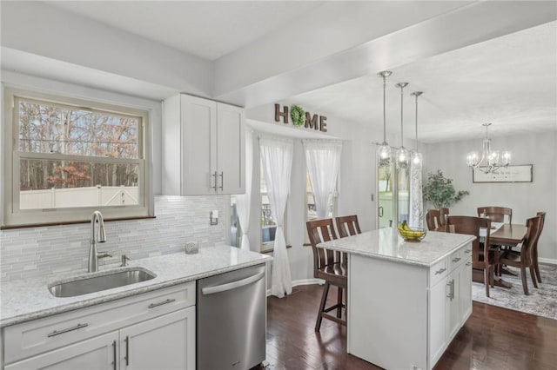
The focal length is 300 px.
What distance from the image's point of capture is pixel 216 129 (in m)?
2.59

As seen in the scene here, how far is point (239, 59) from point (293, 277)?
3.12 meters

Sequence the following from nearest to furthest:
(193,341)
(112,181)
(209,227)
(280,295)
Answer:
(193,341), (112,181), (209,227), (280,295)

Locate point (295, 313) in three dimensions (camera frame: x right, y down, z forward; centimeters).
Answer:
(19, 148, 346)

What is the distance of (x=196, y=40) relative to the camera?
2201 mm

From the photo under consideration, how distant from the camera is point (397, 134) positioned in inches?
229

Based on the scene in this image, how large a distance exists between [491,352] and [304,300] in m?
1.93

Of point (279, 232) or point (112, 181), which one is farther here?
point (279, 232)

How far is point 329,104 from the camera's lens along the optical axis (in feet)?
12.5

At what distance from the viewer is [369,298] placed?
2.54 metres

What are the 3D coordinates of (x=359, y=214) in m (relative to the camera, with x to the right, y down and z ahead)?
(1.30, 0.48, 4.88)

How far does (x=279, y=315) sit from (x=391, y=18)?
3043 millimetres

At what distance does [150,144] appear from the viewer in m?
2.59

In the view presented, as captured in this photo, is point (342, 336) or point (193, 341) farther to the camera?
point (342, 336)

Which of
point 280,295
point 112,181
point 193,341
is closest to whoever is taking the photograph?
point 193,341

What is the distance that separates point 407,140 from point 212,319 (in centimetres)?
570

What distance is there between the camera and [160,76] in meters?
2.23

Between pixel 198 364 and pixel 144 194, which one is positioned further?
pixel 144 194

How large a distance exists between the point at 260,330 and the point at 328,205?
2.46 metres

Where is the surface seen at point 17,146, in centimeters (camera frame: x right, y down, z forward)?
(-170, -25, 198)

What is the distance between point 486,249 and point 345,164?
7.18 feet

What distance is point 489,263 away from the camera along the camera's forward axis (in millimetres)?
4023

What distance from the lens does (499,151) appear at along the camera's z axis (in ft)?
20.7
